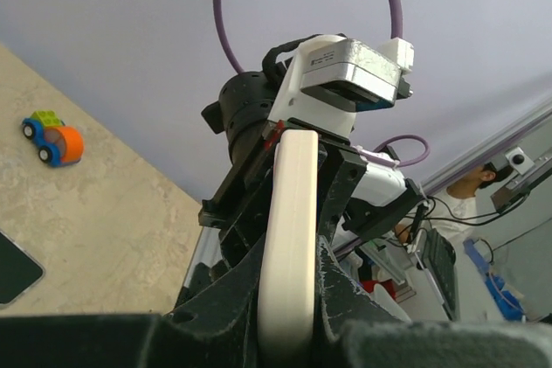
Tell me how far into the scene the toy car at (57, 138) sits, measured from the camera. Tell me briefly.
Looks like 615 millimetres.
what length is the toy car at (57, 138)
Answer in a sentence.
I'd say 105 millimetres.
